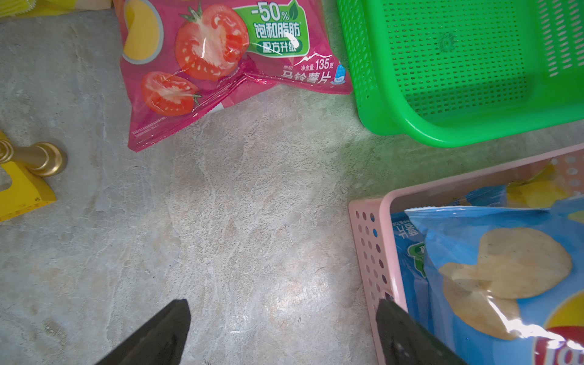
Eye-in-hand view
In the gripper frame, what is the left/right and up/down move toward the magenta bag at 211,52? A rough figure will do. -> 0.05 m left and 0.10 m up should do it.
Please say distance from gripper finger tip until the green basket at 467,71. A rough figure will do. -> About 0.39 m straight-line.
What direction, left or right, puts the gripper in line with the blue potato chips bag at 457,228? -> Right, that's it.
